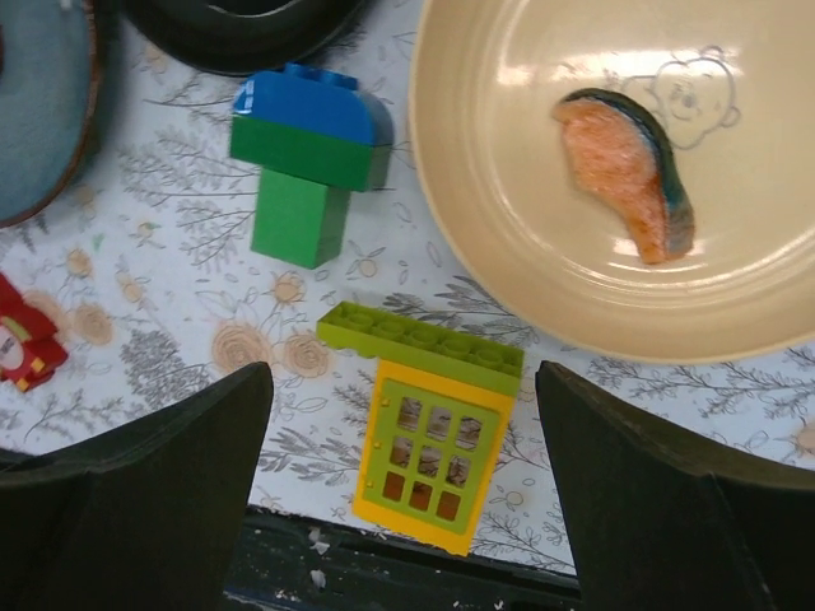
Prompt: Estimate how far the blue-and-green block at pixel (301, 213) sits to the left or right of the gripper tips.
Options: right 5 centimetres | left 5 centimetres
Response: left 5 centimetres

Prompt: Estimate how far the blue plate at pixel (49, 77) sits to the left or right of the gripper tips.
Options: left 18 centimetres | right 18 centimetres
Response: left 18 centimetres

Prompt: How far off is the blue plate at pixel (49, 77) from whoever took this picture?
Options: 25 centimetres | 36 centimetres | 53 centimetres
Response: 25 centimetres

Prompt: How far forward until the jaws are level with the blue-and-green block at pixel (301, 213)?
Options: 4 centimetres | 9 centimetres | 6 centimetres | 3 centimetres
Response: 9 centimetres

